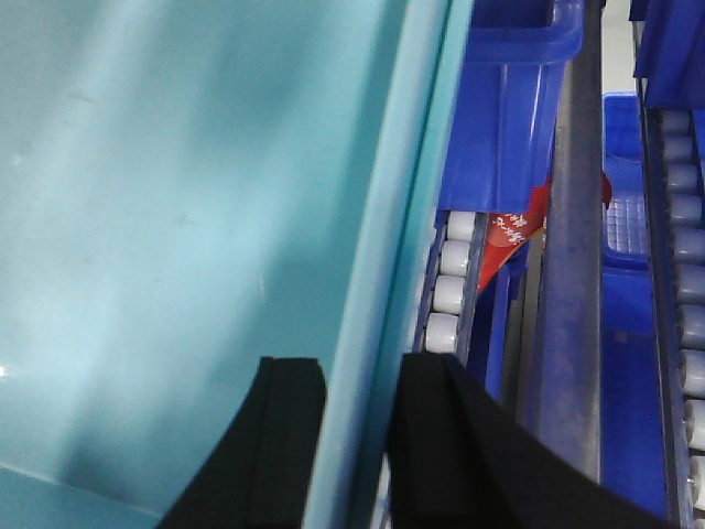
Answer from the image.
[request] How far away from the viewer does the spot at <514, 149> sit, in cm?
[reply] 37.9 centimetres.
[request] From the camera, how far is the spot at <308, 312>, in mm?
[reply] 202 millimetres.
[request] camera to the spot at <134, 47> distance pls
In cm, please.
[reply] 23.4 centimetres.
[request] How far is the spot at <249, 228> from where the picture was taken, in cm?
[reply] 20.3 centimetres.
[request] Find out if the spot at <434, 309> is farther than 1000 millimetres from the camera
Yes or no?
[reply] No.
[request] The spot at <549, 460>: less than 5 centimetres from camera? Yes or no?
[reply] No.
